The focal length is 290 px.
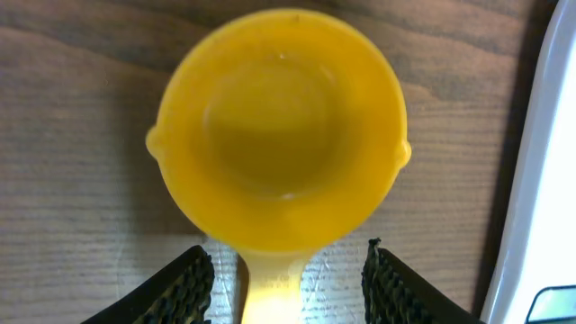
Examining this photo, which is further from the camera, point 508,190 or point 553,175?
point 508,190

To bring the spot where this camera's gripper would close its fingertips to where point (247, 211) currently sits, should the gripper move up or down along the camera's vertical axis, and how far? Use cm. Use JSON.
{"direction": "up", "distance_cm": 1.8}

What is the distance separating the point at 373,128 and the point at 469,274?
98mm

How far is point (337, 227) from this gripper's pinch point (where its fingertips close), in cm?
2.4

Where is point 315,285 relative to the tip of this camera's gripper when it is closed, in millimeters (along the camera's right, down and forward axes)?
(12, 18, 26)

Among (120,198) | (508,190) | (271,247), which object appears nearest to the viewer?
(271,247)

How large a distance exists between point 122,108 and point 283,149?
55mm

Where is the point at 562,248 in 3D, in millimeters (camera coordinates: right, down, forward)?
(106, 34, 113)

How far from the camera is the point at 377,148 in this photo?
0.087 m

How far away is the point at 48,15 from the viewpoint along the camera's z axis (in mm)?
88

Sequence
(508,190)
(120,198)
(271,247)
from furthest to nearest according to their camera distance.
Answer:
(508,190)
(120,198)
(271,247)

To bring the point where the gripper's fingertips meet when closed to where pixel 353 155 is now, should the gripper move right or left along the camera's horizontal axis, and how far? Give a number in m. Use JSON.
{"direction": "right", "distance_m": 0.021}

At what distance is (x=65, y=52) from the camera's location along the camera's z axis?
90mm

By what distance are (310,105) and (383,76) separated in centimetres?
2.5

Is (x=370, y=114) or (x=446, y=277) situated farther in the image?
(x=446, y=277)

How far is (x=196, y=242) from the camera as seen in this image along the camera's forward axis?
10.9cm

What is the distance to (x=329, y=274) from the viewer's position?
4.80 inches

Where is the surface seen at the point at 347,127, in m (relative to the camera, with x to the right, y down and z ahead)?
(0.019, -0.011, 0.096)

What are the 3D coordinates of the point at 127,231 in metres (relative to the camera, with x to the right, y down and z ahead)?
(-0.058, 0.025, 0.104)

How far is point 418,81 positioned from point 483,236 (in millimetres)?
79

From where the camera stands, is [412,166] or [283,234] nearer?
[283,234]

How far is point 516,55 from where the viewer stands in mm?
119

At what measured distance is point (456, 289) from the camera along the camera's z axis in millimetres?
136

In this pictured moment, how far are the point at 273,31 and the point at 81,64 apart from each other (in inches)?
2.46

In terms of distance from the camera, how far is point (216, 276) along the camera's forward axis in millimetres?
113

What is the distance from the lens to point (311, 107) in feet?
0.322

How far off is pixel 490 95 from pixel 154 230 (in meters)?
0.144
